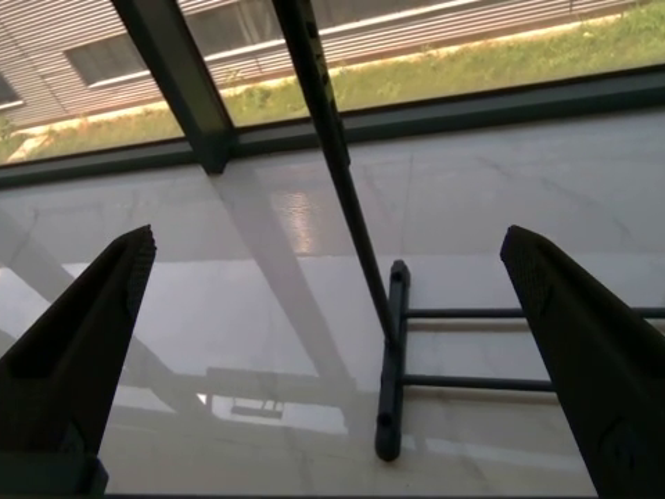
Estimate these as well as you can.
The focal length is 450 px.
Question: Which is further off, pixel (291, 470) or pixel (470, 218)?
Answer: Pixel (470, 218)

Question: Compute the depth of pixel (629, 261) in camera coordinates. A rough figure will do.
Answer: 89 cm

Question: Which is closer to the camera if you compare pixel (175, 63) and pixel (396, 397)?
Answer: Pixel (396, 397)

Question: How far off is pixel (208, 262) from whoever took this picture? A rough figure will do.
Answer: 115 cm

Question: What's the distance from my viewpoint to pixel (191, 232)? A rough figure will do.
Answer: 124 cm

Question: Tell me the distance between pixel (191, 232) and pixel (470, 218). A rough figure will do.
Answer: 73 cm

